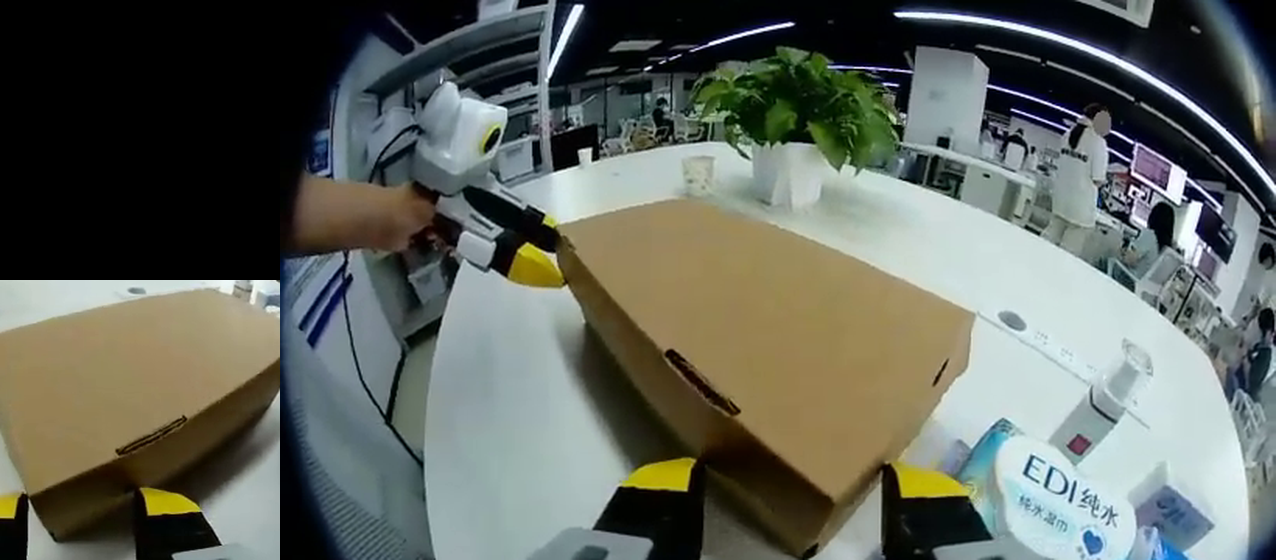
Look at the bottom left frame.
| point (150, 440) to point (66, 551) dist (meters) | 0.119 |
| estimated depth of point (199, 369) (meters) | 0.154 |
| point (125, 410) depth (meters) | 0.124 |
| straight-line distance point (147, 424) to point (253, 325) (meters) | 0.171 |
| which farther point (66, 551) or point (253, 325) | point (253, 325) |
